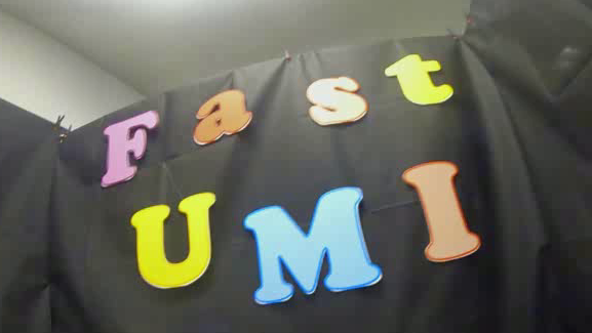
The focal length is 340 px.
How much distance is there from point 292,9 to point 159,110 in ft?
4.83

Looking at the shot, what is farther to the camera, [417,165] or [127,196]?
[127,196]

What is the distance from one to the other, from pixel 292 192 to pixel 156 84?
8.004 feet

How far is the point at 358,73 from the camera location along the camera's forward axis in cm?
118.3

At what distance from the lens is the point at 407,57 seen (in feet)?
3.84

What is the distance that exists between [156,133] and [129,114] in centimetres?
25.1

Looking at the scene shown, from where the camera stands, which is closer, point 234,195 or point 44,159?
point 234,195

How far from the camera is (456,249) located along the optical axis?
785 millimetres

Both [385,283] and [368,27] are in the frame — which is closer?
[385,283]

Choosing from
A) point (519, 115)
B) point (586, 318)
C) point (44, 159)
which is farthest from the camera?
point (44, 159)

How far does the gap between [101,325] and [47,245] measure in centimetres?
47.7

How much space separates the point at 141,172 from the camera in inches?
45.98

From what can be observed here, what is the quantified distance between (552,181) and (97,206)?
1521 millimetres

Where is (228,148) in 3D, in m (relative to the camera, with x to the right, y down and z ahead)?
(-0.226, -0.078, 1.126)

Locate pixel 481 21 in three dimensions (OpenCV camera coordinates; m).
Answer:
(0.689, -0.716, 1.056)

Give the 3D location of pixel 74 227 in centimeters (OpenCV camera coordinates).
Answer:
(-86.5, 21.3, 108.7)

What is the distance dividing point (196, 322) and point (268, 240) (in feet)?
1.13

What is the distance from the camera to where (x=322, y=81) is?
1.19 m

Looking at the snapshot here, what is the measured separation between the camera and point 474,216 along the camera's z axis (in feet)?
2.69

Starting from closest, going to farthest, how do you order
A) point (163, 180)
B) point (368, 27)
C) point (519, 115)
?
point (519, 115) → point (163, 180) → point (368, 27)

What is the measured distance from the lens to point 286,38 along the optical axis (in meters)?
2.48

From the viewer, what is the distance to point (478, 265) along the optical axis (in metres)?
0.75

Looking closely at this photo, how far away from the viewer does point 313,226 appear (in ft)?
2.94
